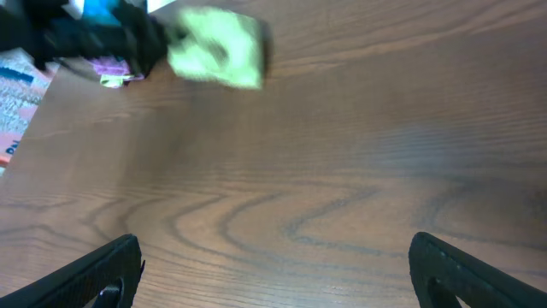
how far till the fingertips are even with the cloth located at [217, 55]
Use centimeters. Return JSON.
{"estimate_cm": 37.0}
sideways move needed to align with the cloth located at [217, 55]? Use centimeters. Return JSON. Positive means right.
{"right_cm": -8.4}
